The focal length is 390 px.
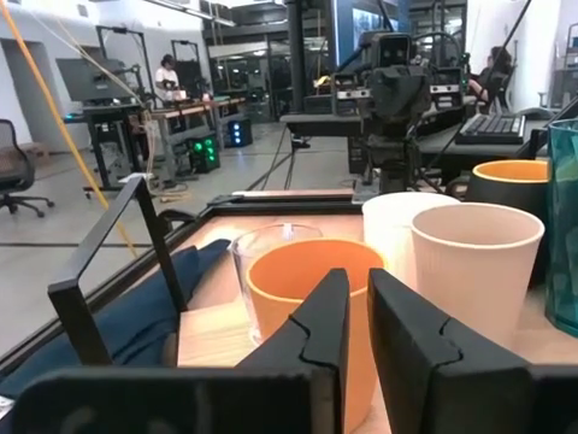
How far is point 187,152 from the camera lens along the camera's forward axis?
560.7cm

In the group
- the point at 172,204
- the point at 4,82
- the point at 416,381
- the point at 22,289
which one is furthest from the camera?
the point at 4,82

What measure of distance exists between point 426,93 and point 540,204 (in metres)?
0.217

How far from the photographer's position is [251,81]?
237.48 inches

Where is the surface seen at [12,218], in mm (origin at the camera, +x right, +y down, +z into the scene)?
(-2834, 20, 4257)

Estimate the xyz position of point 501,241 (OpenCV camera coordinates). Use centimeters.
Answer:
(15.4, 1.8, 26.9)

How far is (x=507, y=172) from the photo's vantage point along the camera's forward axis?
38.3cm

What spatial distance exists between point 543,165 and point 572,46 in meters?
5.355

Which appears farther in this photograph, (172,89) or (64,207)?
(172,89)

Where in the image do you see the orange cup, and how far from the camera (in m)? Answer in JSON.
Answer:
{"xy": [310, 271], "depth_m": 0.257}

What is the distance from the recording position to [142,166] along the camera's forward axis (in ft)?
16.839

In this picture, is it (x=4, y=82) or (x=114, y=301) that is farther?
(x=4, y=82)

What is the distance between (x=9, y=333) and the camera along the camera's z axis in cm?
222.5

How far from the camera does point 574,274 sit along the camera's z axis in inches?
10.94

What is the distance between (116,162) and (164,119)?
31.32 inches

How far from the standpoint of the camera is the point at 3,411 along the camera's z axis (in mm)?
289

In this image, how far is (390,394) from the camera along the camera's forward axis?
0.081 metres

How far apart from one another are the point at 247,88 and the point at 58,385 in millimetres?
6393
